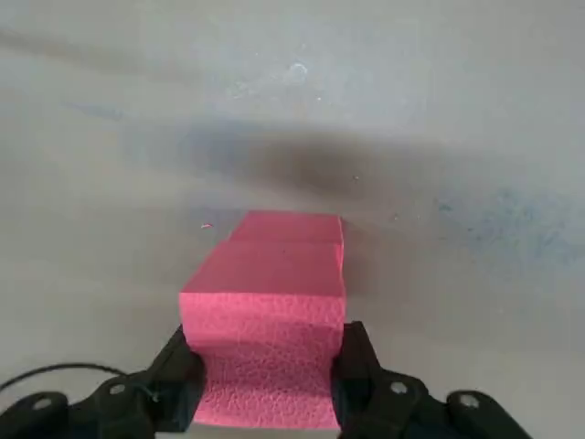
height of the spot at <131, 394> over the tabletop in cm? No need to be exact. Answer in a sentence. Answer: It's 16 cm up.
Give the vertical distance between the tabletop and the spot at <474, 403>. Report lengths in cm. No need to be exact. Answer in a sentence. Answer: Its height is 16 cm.
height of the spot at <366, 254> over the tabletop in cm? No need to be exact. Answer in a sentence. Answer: Its height is 0 cm.
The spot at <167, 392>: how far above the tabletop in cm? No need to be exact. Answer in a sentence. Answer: It's 16 cm up.
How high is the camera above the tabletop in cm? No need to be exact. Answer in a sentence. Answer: It's 23 cm up.
